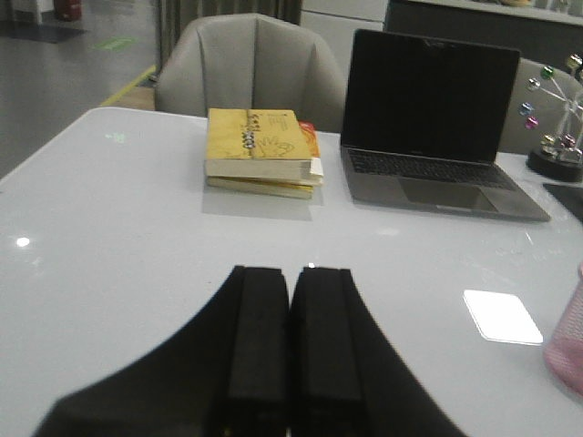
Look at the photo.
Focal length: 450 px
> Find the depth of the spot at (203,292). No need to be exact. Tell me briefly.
About 45 centimeters from the camera.
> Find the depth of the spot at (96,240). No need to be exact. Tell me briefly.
About 50 centimeters from the camera.
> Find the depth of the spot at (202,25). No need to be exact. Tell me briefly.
About 110 centimeters from the camera.
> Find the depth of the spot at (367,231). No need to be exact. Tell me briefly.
About 59 centimeters from the camera.
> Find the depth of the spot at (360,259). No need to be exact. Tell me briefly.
About 53 centimeters from the camera.
